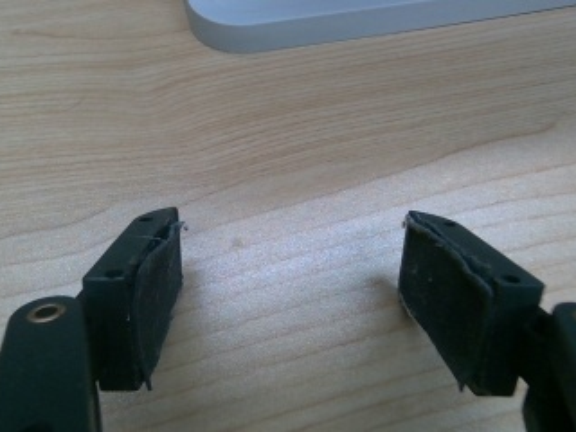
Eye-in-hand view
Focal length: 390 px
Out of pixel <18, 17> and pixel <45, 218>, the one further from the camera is pixel <18, 17>.
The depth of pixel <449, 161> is five inches.
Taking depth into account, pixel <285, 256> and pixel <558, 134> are four inches apart.
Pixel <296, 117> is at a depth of six inches.
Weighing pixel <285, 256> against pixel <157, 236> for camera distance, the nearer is pixel <157, 236>.
